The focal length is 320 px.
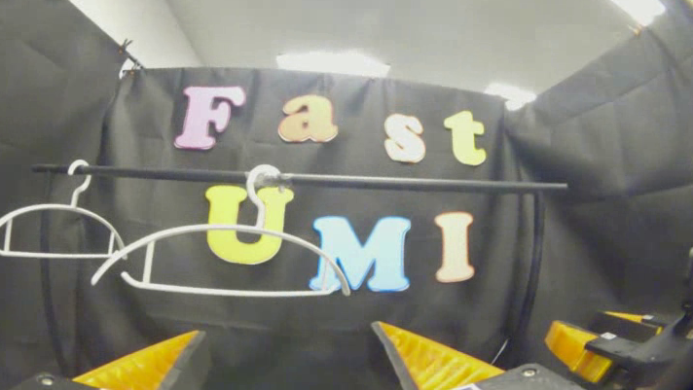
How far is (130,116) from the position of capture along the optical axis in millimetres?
1164

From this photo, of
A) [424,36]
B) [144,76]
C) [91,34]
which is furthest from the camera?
[424,36]

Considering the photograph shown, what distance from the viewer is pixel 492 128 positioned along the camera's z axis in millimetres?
1075

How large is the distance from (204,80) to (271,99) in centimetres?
36.8

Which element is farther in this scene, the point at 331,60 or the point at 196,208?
the point at 331,60

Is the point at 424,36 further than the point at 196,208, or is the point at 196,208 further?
the point at 424,36

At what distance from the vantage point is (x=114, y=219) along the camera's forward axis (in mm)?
990

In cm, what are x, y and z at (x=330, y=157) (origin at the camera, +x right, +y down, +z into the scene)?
(-6.0, -16.6, 119.0)

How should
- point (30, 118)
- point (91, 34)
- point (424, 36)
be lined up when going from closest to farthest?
point (30, 118), point (91, 34), point (424, 36)

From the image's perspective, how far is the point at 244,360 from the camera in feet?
3.072

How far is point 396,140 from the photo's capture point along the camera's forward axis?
1.166 metres

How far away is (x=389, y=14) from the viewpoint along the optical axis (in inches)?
91.13

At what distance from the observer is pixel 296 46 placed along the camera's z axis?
2854 millimetres

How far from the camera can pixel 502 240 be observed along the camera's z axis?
46.09 inches

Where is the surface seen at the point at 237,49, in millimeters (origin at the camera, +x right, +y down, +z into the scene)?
(-1113, -1804, 2867)

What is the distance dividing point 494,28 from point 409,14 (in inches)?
32.78

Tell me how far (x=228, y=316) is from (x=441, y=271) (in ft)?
2.668

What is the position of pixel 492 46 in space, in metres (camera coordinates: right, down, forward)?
(1.539, -1.596, 2.504)

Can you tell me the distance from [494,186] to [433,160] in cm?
62.2

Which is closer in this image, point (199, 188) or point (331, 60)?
point (199, 188)

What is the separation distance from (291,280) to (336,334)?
11.05 inches

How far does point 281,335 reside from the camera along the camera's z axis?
3.223 feet

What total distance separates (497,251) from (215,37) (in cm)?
323.9
